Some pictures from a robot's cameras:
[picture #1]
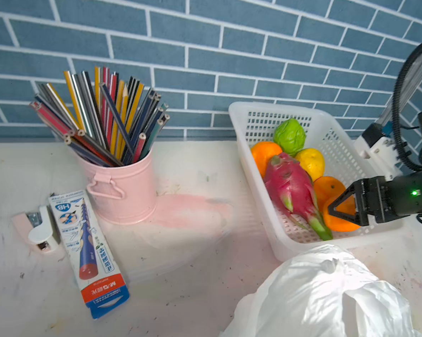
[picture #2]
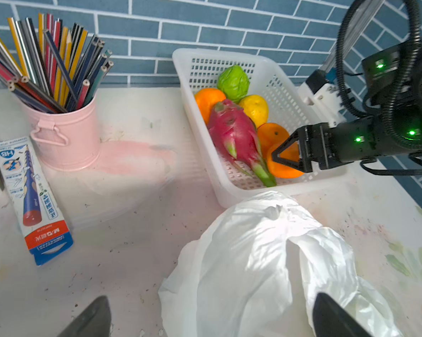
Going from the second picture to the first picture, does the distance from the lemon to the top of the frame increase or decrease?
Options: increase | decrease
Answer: increase
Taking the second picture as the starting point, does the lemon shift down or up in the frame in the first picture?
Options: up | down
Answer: down
